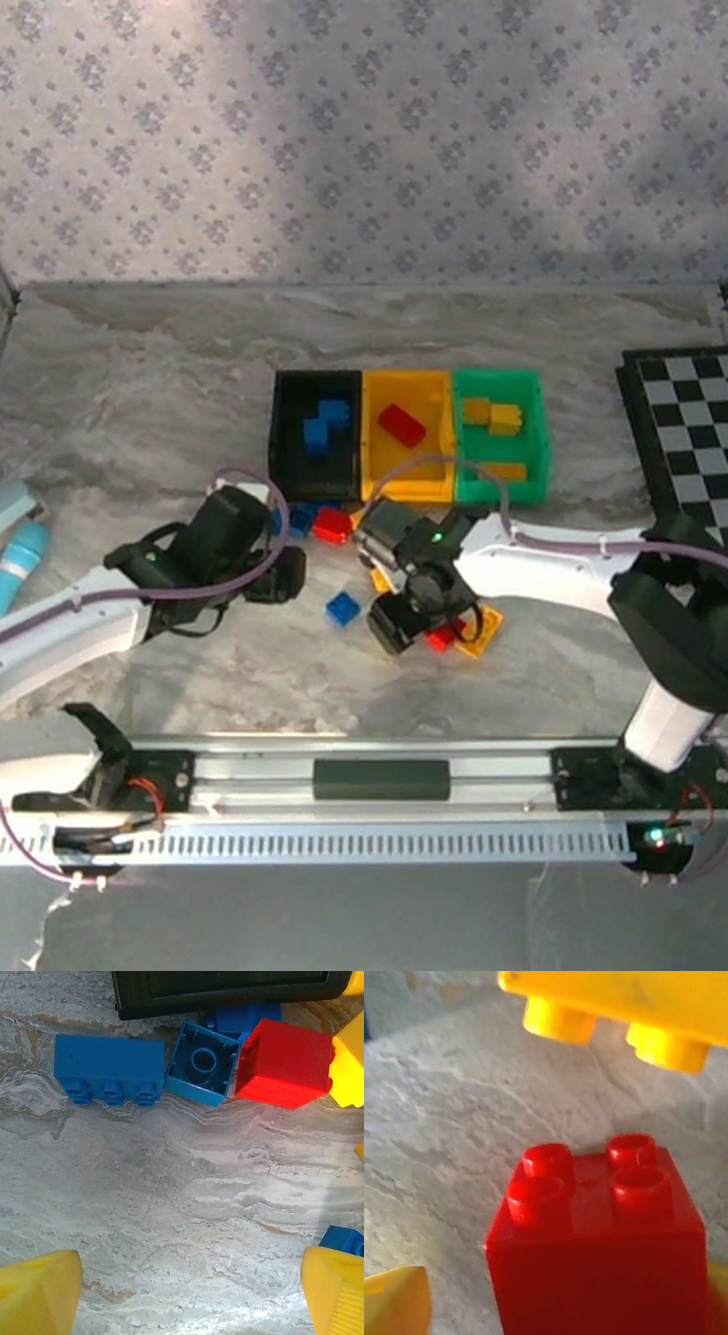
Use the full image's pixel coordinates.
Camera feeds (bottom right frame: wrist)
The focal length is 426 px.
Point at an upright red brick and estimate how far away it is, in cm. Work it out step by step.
Location: (600, 1253)
Edges: (488, 1266), (706, 1257)
Size in pixels = √((706 - 488)² + (1266 - 1257)²) = 218 px
Physical size ≈ 3.2 cm
Depth = focal length · physical size / size in pixels = 426 · 3.2 / 218 = 6.3 cm
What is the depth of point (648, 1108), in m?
0.085
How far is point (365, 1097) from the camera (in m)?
0.090
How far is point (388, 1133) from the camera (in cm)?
9.2
